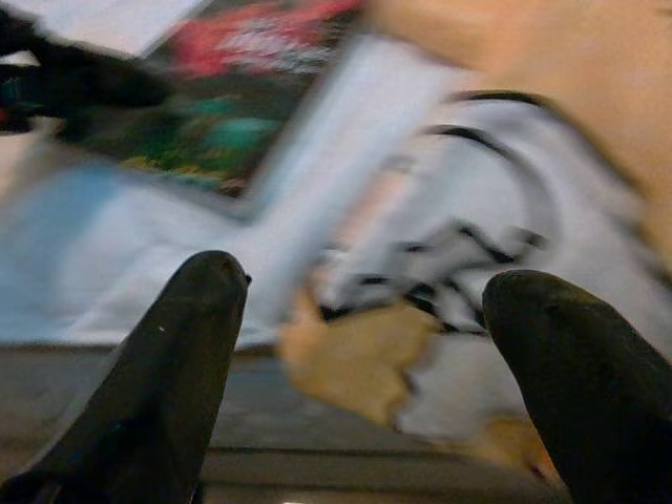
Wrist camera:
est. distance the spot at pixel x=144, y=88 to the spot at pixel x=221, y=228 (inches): 4.8
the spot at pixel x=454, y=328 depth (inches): 9.4
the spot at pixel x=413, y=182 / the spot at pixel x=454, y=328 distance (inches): 3.3
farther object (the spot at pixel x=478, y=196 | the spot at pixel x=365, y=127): spot at pixel x=365, y=127
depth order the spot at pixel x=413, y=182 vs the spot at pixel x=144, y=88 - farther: spot at pixel x=144, y=88
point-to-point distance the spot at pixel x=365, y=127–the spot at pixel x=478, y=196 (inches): 3.5
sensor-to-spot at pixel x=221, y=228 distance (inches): 10.0
